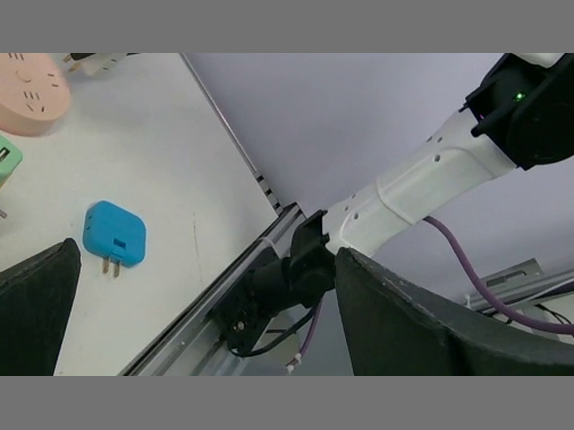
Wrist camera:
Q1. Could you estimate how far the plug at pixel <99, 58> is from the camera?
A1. Approximately 0.426 metres.

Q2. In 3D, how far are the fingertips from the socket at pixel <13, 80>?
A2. approx 0.347 metres

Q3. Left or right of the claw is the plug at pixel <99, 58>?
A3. For the plug at pixel <99, 58>, it's left.

